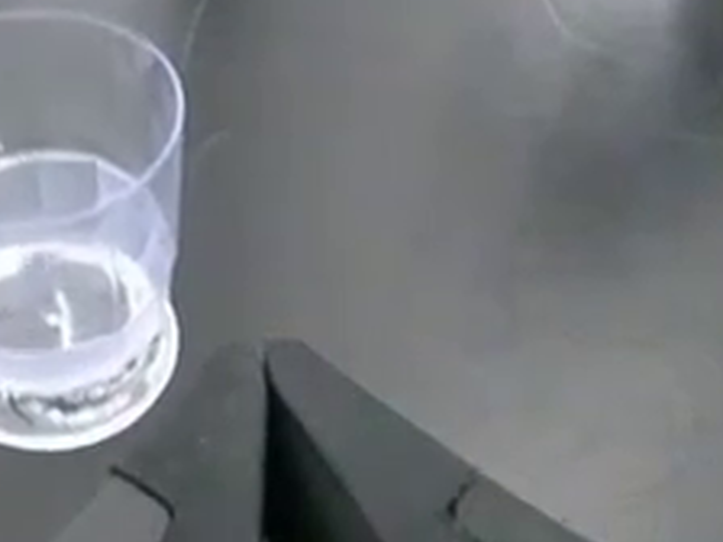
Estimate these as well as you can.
Guess how far the spot at (376, 314) is from the lens. Roughly is fine. -> 12 inches
is the spot at (714, 327) closer than 6 inches to the camera -> no
closer to camera: the spot at (169, 401) or the spot at (311, 191)? -> the spot at (169, 401)
depth of the spot at (292, 172)
Roughly is fine. -> 13 inches
Give me the depth of the spot at (124, 353). Roughly is fine. -> 10 inches
Compute the depth of the spot at (624, 366) in camera coordinates. Roughly is fine. -> 11 inches
Give the 3D distance separating the spot at (169, 401) and the spot at (124, 353). Roughly is fine. -> 1 inch
need distance the spot at (714, 327) to the spot at (311, 191)
Roughly is fine. -> 5 inches
